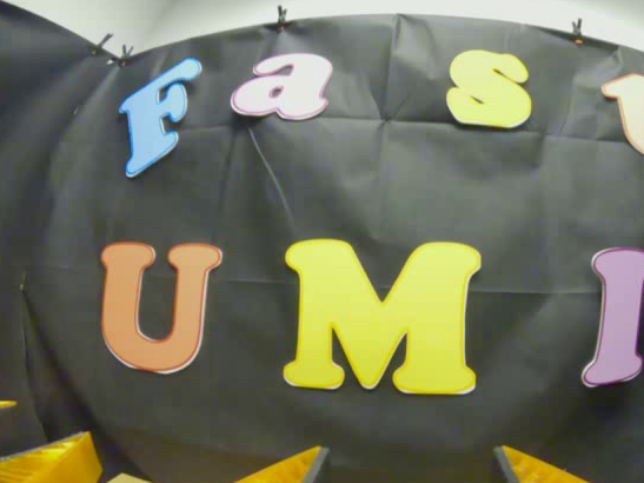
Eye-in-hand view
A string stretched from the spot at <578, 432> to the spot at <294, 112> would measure 99.0 cm.
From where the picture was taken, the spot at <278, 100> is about 82.4 cm away.
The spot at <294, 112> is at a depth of 81.0 cm.
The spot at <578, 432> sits 54.7 cm from the camera.
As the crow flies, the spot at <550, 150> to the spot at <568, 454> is 74.0 cm.
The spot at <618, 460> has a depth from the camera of 50.1 cm.
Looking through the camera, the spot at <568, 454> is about 54.1 cm away.
